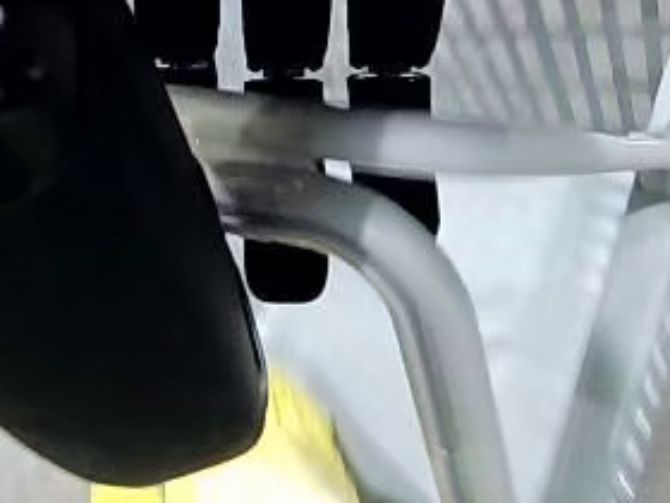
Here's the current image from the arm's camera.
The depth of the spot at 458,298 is 12.1 cm.
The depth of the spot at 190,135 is 10.5 cm.
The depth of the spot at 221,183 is 10.7 cm.
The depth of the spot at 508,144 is 14.4 cm.
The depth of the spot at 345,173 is 12.6 cm.
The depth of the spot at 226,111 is 10.7 cm.
